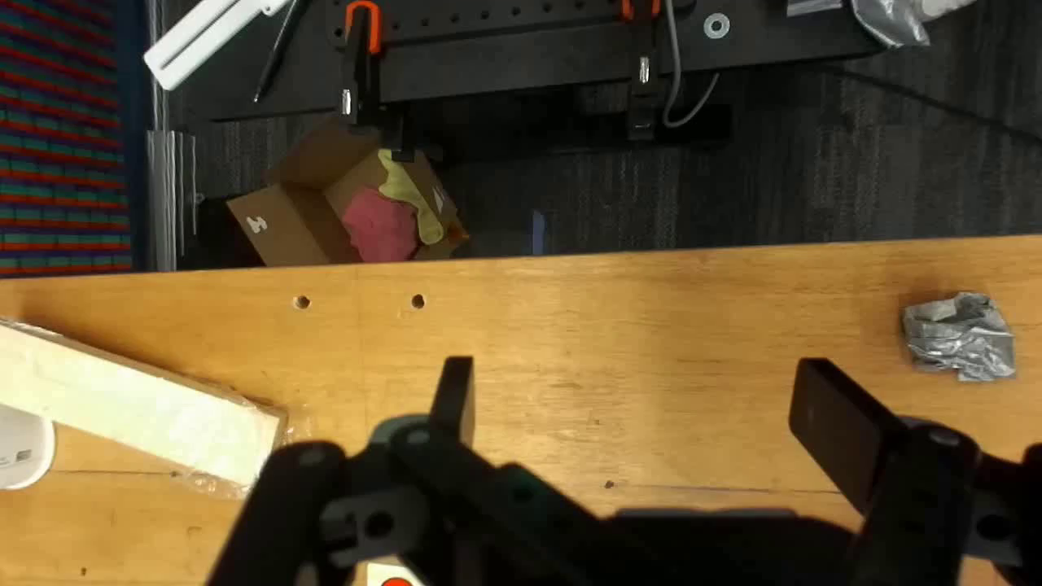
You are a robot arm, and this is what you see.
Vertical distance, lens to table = 14.0 inches
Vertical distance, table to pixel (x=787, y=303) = 0.0 inches
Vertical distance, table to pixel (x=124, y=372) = 1.0 inches
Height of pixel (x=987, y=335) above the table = 1.1 inches
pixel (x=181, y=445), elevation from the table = 0.8 inches
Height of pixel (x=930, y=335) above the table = 0.9 inches
